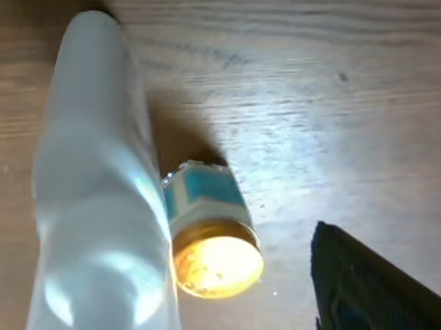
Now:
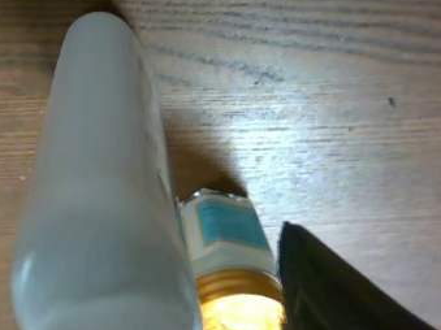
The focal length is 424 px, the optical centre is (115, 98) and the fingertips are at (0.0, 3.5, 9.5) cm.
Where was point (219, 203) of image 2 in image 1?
[202, 171]
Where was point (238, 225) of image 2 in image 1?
[218, 187]
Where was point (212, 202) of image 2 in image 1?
[197, 170]
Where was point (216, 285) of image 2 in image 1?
[197, 232]
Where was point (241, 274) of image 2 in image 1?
[219, 223]
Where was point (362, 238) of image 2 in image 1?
[333, 200]
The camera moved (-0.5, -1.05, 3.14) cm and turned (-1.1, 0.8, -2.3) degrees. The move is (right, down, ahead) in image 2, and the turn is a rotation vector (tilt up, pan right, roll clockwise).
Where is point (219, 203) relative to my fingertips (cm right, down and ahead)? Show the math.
Match in image 1: (202, 171)
Lens distortion: small
With the camera's turn undone = (202, 171) rotated by (1.1, -0.8, 2.3) degrees = (193, 166)
Disparity in y = 166 - 203 = -37 px
Pixels from centre = 166 - 98 = 68 px
Depth = (focal length × move down - pixels from centre × move ahead) / disparity = (424 × (-1.05) - 68 × 3.14) / (-37) = (-445.2 - 213.52) / (-37) = -658.72 / (-37) = 17.8 cm
Right of the camera = (x - centre x) × depth / focal length = (219 - 115) × 17.8 / 424 = 4.4 cm
Down from the camera = (y - centre y) × depth / focal length = (203 - 98) × 17.8 / 424 = 4.4 cm
Offset = (right, down, depth) - fingertips = (4.4, 4.4, 17.8) - (0.0, 3.5, 9.5) = (4.4, 0.9, 8.3) cm
Between the fingers? no
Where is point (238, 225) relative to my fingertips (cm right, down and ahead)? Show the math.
Match in image 1: (218, 187)
Lens distortion: small
With the camera's turn undone = (218, 187) rotated by (1.1, -0.8, 2.3) degrees = (208, 182)
Disparity in y = 182 - 225 = -43 px
Pixels from centre = 182 - 98 = 84 px
Depth = (focal length × move down - pixels from centre × move ahead) / disparity = (424 × (-1.05) - 84 × 3.14) / (-43) = (-445.2 - 263.76) / (-43) = -708.96 / (-43) = 16.5 cm
Right of the camera = (x - centre x) × depth / focal length = (238 - 115) × 16.5 / 424 = 4.8 cm
Down from the camera = (y - centre y) × depth / focal length = (225 - 98) × 16.5 / 424 = 4.9 cm
Offset = (right, down, depth) - fingertips = (4.8, 4.9, 16.5) - (0.0, 3.5, 9.5) = (4.8, 1.4, 7.0) cm
Between the fingers? no
